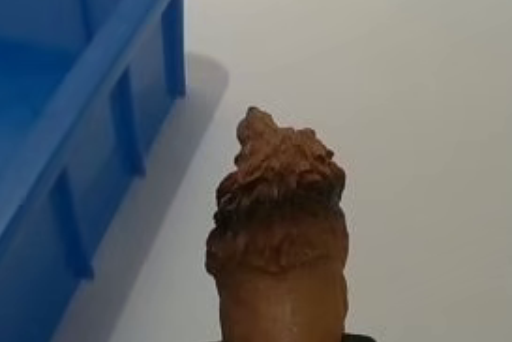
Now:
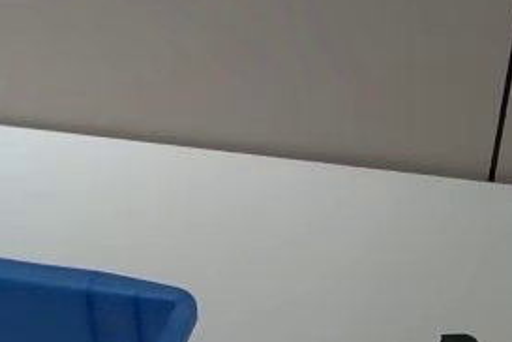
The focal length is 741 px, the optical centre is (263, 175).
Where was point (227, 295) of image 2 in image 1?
out of view
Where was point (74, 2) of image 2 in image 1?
out of view
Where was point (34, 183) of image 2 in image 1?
out of view
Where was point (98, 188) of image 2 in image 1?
out of view
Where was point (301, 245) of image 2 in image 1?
out of view
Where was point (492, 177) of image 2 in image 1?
out of view
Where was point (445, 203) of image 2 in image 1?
out of view
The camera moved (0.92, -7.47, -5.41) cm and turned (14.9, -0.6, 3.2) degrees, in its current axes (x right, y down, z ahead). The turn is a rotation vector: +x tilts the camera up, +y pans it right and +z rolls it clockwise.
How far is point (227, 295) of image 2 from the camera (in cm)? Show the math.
In image 1: out of view, so can't triangulate
Estimated depth ≈ 44.0 cm
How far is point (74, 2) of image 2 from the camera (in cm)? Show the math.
In image 1: out of view, so can't triangulate
Estimated depth ≈ 55.9 cm
